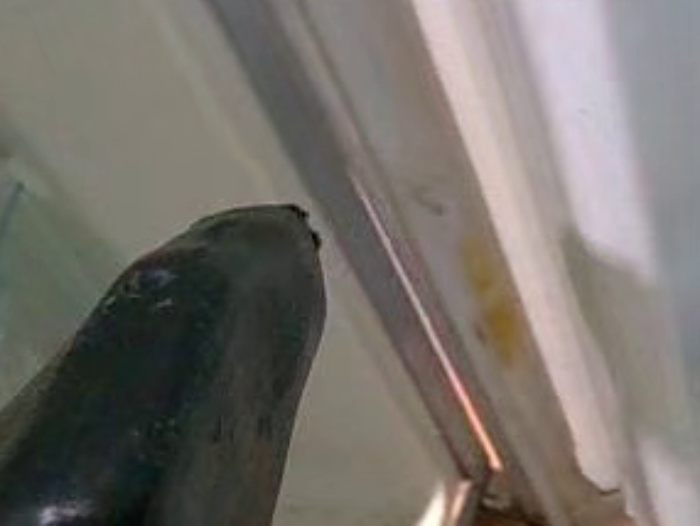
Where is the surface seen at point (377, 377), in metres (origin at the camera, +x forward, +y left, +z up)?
(0.353, -0.010, -0.039)

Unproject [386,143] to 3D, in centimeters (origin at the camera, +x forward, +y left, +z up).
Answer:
(26.5, -1.0, 3.1)

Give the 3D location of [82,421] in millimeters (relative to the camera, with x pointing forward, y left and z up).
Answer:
(67, 16, -10)

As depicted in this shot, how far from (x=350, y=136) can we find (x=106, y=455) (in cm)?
20.6

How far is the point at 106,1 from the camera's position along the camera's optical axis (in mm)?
247

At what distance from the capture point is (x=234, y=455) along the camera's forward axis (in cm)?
7.9

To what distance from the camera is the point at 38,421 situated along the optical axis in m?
0.068

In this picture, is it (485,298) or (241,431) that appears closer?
(241,431)

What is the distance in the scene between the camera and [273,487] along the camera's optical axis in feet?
0.323

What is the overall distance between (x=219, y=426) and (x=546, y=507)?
0.340m

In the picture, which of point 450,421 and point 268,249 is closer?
point 268,249

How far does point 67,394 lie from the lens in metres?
0.069

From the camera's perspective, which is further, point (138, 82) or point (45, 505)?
point (138, 82)

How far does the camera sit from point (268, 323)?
86mm

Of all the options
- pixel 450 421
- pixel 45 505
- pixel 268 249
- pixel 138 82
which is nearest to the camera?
pixel 45 505

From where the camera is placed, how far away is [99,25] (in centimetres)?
25.5

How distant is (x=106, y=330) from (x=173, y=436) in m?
0.010

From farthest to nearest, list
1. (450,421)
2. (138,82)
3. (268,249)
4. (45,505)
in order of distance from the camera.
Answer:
(450,421)
(138,82)
(268,249)
(45,505)

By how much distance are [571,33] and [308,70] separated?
10.9cm

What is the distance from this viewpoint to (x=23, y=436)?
0.220 ft

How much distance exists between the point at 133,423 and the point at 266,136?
0.687 ft

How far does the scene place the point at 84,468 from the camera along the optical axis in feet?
0.214
